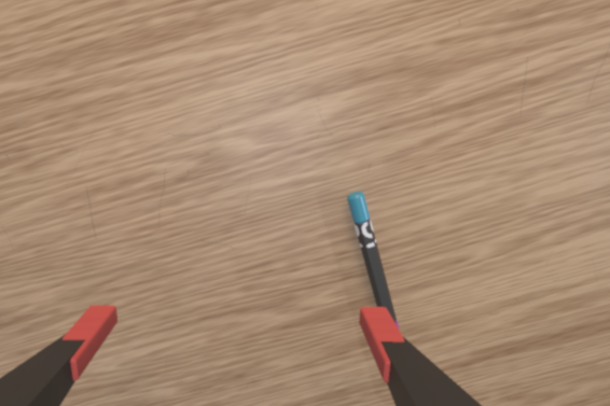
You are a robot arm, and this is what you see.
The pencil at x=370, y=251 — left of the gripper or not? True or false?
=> False.
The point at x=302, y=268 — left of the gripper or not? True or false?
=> False.
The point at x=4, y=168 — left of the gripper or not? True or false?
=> True.
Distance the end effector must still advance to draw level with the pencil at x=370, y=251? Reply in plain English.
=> 3.1 centimetres ahead.
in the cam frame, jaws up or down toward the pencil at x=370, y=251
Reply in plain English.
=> Up in the wrist-cam view.
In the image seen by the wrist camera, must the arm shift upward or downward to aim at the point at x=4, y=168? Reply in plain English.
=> I'd say up.
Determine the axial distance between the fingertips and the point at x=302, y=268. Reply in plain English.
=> That'd be 3.7 centimetres.
